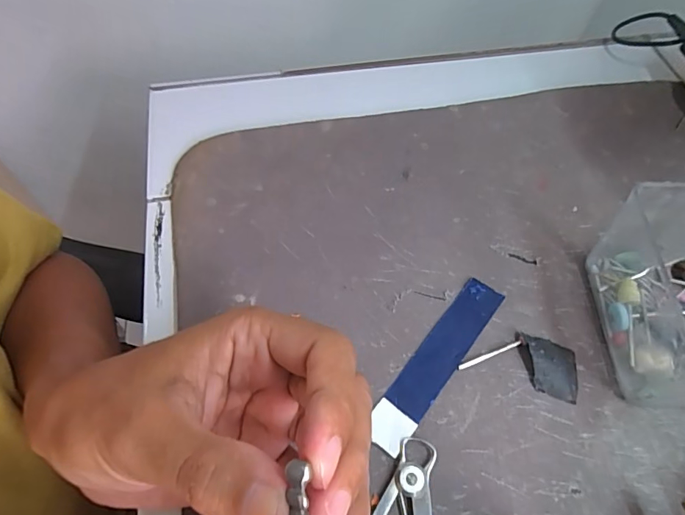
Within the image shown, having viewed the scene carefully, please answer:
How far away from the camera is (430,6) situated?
631 millimetres

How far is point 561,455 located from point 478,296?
85mm

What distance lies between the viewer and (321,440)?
4.70 inches

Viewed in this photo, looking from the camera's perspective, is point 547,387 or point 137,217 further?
point 137,217

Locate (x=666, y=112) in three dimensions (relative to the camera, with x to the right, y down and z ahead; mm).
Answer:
(232, -104, 318)

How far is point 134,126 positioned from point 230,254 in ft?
1.361

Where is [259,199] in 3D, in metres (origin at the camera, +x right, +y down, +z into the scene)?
(-0.051, -0.036, 0.274)

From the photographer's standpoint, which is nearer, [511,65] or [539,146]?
[539,146]

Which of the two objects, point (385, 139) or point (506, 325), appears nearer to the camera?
point (506, 325)

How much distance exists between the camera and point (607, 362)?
229mm

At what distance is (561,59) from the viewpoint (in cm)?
35.9

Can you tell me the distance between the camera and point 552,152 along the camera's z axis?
29.9 cm

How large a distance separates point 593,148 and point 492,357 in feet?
0.577

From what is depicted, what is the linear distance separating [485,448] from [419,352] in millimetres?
53

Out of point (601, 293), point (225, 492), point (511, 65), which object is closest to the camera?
point (225, 492)

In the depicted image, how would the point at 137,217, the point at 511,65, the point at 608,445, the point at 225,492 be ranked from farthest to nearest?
the point at 137,217 → the point at 511,65 → the point at 608,445 → the point at 225,492

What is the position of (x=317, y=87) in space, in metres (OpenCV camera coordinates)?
(-0.019, -0.130, 0.341)

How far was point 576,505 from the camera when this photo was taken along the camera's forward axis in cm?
19.7

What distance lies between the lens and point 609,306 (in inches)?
9.16

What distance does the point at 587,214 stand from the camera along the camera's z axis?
27.4cm

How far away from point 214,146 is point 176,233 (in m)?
0.068

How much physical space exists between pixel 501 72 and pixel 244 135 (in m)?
0.214

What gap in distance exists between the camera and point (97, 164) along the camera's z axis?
61.2 centimetres
